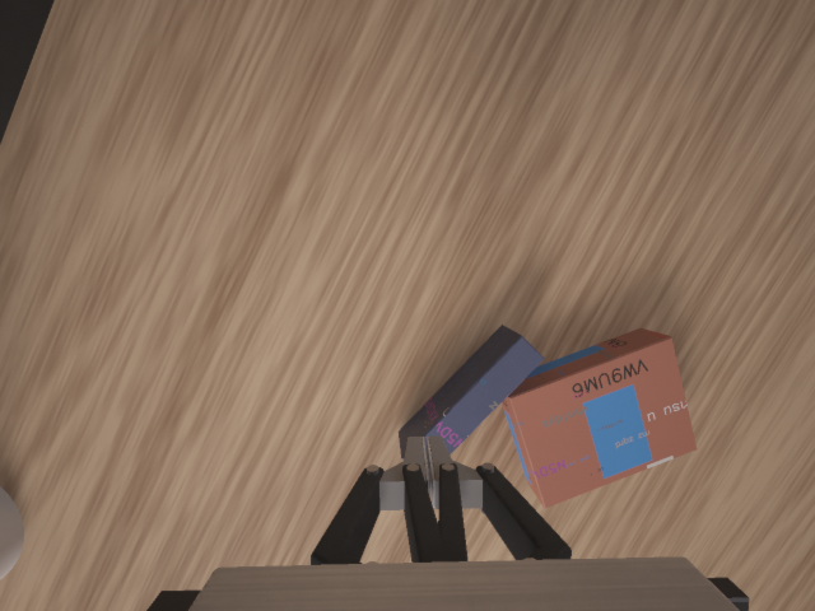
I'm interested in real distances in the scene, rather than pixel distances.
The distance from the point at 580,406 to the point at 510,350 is 2.4 inches.
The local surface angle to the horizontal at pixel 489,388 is 0°.
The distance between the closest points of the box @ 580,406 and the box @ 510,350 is 0.2 inches.
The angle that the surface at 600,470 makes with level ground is 0°.
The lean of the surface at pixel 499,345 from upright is 0°.
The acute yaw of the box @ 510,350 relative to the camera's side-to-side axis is 46°.
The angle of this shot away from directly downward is 9°.
